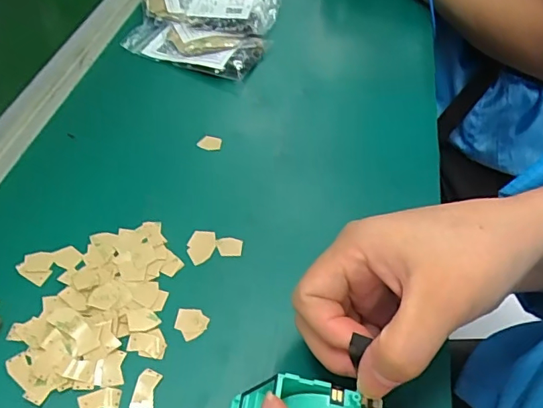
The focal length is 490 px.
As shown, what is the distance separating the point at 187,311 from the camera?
284 millimetres

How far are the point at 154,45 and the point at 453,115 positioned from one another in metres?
0.370

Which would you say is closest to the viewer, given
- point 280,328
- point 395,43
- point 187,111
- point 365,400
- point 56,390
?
point 365,400

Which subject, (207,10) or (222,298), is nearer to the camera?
(222,298)

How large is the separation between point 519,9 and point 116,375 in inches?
18.49

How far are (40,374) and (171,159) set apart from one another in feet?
0.920

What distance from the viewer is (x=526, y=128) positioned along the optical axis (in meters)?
0.574

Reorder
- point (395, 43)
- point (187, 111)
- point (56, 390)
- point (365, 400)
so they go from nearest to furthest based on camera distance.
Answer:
point (365, 400)
point (56, 390)
point (187, 111)
point (395, 43)

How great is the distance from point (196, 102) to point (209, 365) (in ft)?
0.845

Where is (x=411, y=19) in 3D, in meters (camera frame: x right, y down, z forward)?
(0.152, -0.199, 0.529)

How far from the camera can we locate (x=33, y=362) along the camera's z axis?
0.830ft

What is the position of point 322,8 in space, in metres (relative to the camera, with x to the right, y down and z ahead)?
(0.055, -0.212, 0.530)

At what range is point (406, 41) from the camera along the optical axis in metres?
0.524

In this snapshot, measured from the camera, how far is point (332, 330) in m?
0.228

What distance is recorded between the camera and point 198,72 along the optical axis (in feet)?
1.394

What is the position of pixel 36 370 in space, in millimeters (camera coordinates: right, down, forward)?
(-120, 85, 250)

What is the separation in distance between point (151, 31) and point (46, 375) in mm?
326

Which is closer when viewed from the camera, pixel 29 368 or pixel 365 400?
pixel 365 400

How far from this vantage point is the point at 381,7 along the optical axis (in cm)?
53.7

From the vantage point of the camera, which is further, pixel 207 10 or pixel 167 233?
pixel 167 233

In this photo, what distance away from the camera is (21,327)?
0.266 m

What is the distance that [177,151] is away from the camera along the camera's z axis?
489 mm

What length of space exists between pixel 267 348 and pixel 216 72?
9.71 inches
